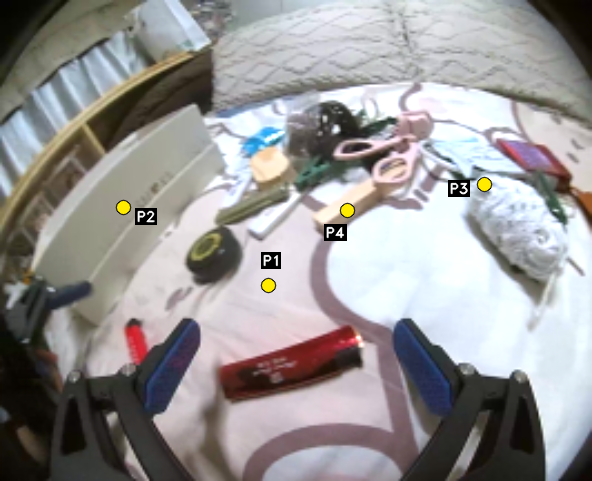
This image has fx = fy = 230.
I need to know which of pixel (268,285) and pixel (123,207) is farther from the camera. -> pixel (123,207)
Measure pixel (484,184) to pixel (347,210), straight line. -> 9.9 cm
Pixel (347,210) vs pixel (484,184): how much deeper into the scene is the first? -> 5.8 cm
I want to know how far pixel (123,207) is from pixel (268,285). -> 20.9 cm
